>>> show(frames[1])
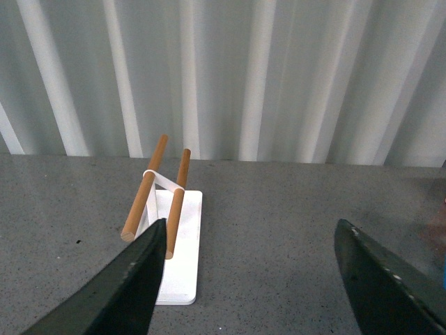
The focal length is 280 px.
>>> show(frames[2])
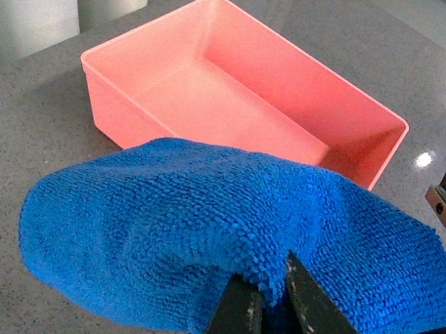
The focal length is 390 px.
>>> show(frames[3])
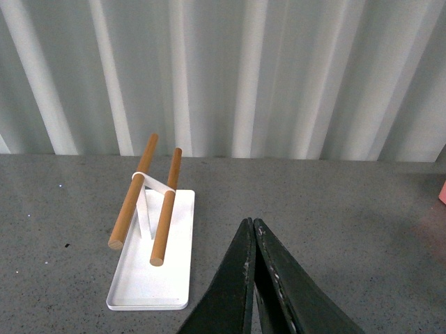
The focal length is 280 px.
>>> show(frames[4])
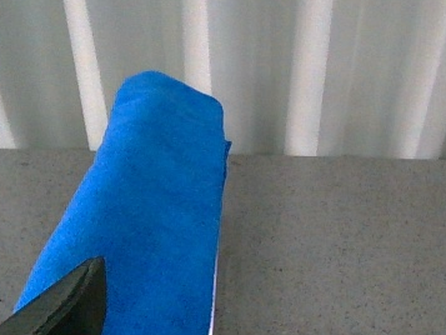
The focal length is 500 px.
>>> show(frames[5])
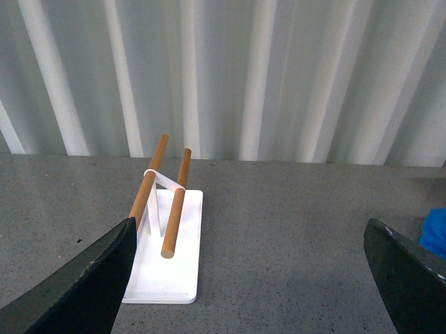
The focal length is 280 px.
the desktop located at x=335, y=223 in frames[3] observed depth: 51.2 cm
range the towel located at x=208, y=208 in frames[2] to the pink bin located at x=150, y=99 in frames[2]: 47.4 cm
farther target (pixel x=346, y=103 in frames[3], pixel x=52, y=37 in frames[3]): pixel x=346, y=103 in frames[3]
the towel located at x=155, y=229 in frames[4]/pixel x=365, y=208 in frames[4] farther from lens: pixel x=365, y=208 in frames[4]
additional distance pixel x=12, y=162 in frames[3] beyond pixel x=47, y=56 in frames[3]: 9.7 cm
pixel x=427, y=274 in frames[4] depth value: 49.3 cm
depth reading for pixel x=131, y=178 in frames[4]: 36.4 cm
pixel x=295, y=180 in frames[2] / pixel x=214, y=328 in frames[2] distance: 6.4 cm
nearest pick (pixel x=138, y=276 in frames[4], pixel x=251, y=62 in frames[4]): pixel x=138, y=276 in frames[4]
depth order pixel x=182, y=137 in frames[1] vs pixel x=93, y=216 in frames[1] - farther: pixel x=182, y=137 in frames[1]
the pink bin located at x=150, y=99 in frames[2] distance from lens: 54.7 cm
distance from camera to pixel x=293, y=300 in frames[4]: 46.4 cm
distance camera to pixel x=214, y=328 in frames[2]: 6.9 cm
